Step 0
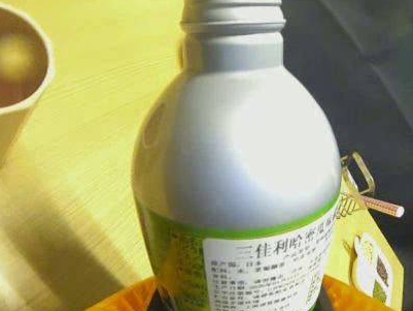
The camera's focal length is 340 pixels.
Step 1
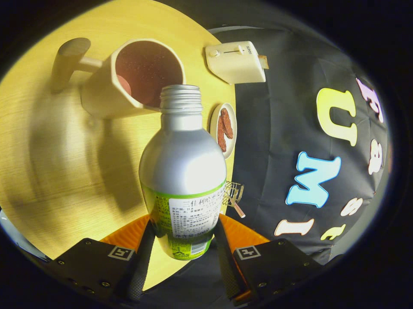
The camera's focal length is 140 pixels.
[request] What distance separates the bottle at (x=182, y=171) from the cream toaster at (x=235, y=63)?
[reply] around 16.1 inches
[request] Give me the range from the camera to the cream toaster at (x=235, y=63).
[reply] around 12.4 inches
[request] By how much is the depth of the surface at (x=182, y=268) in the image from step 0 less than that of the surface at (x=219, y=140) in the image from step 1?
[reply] 13.1 inches
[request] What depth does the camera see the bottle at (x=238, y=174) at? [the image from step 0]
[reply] around 3.0 inches
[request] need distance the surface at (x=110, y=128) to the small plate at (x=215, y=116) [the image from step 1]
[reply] around 11.5 inches
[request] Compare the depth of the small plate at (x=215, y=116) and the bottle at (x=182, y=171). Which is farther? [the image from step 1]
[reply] the small plate
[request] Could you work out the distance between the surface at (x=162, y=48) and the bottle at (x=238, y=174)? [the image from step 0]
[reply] around 15.6 inches
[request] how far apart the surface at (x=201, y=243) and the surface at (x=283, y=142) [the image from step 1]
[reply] around 27.0 inches
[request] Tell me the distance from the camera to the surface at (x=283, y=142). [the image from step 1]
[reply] around 25.2 inches
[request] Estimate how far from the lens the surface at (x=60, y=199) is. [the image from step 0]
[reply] around 9.6 inches
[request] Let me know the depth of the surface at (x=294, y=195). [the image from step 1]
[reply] around 25.1 inches
